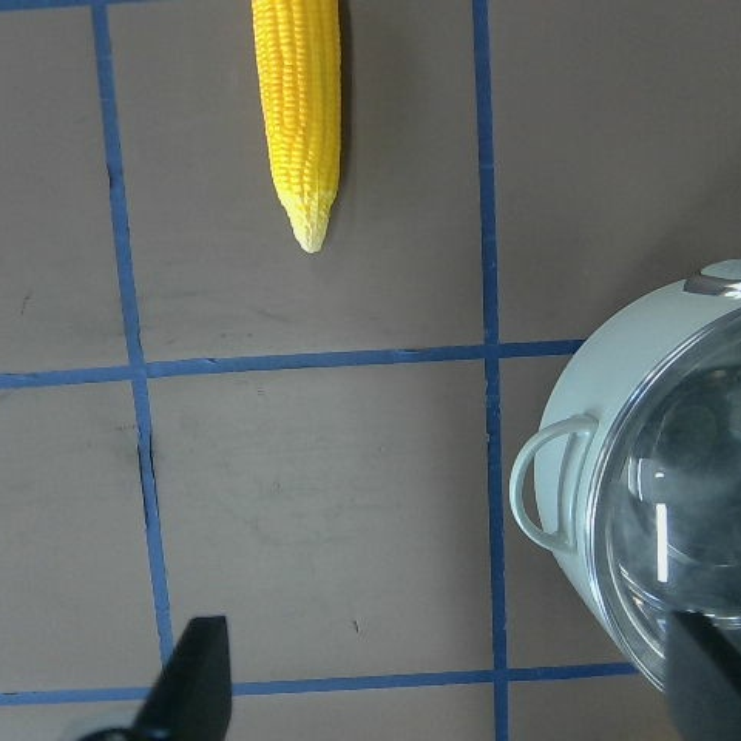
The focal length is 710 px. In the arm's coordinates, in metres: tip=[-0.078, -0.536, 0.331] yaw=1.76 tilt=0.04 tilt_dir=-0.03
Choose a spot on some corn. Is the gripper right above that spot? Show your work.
Corn: at (300, 107)
Going straight down, the gripper lands at: (407, 389)
Offset right in the picture: about -0.063 m
Offset up in the picture: about 0.175 m
Picture right, in the arm's axes = (cos(yaw), sin(yaw)) = (cos(1.76), sin(1.76)) = (-0.188, 0.982)
Picture up, in the arm's axes = (-sin(yaw), cos(yaw)) = (-0.982, -0.188)
Move = offset right * picture right + offset up * picture up = -0.063 * (-0.188, 0.982) + 0.175 * (-0.982, -0.188) = (-0.160, -0.095) m
Goal = tip + move = (-0.078, -0.536) + (-0.160, -0.095) = (-0.238, -0.631) m
Distance to move = sqrt((-0.160)^2 + (-0.095)^2) = 0.186 m
Lined up (within 0.02 m)? 0.186 >= 0.02, so no
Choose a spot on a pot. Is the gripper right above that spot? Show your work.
Pot: at (612, 371)
Going straight down, the gripper lands at: (407, 389)
Offset right in the picture: about 0.107 m
Offset up in the picture: about 0.024 m
Picture right, in the arm's axes = (cos(yaw), sin(yaw)) = (cos(1.76), sin(1.76)) = (-0.188, 0.982)
Picture up, in the arm's axes = (-sin(yaw), cos(yaw)) = (-0.982, -0.188)
Move = offset right * picture right + offset up * picture up = 0.107 * (-0.188, 0.982) + 0.024 * (-0.982, -0.188) = (-0.044, 0.101) m
Goal = tip + move = (-0.078, -0.536) + (-0.044, 0.101) = (-0.122, -0.435) m
Distance to move = sqrt((-0.044)^2 + 0.101^2) = 0.110 m
Lined up (within 0.02 m)? 0.110 >= 0.02, so no
